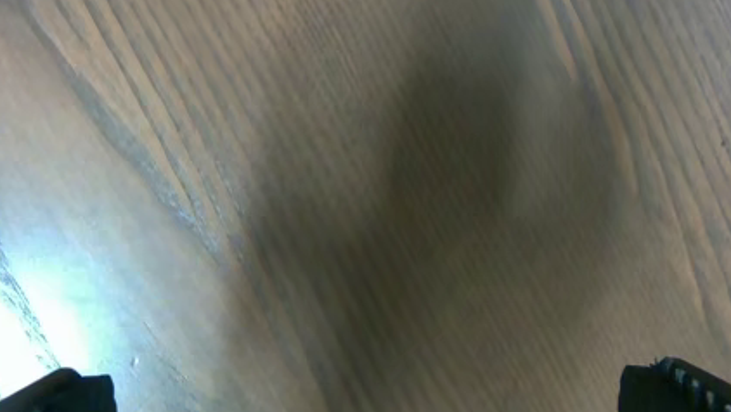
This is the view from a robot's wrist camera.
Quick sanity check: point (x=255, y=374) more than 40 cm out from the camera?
No.
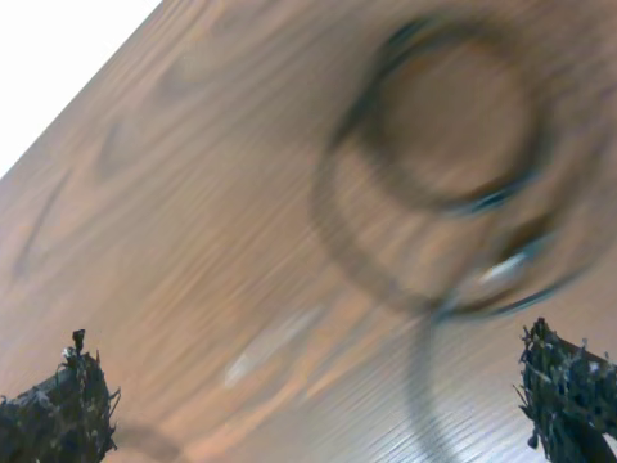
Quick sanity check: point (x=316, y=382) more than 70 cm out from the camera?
No.
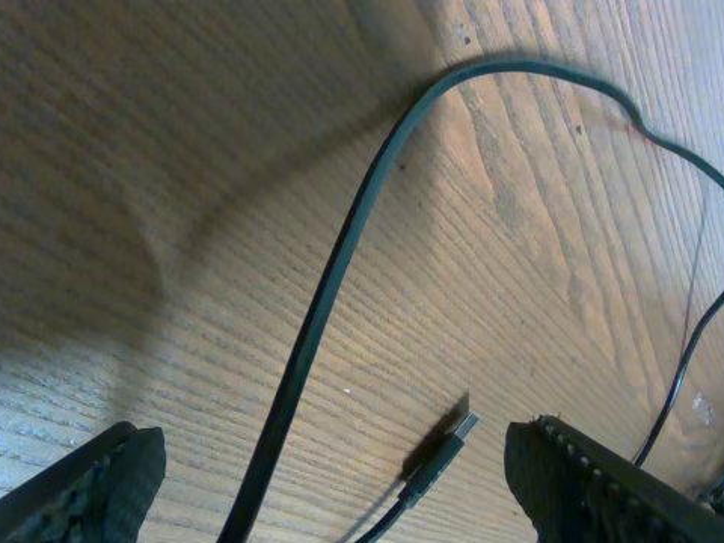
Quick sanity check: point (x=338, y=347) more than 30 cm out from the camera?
No.
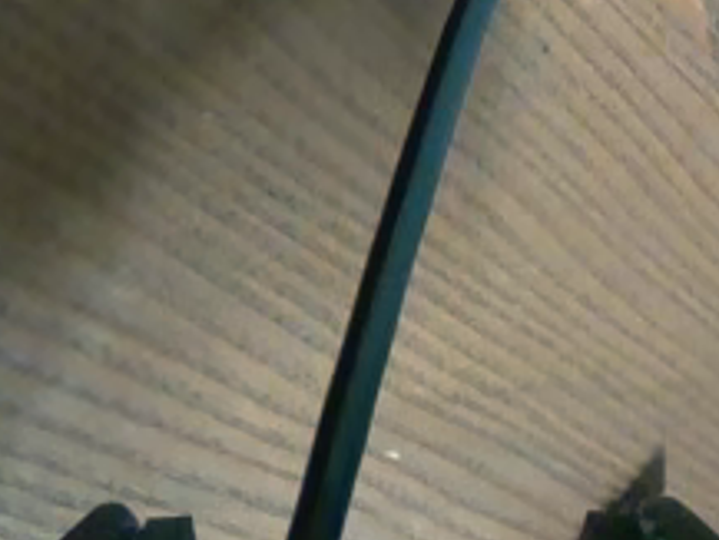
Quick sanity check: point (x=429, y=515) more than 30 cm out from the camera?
No.
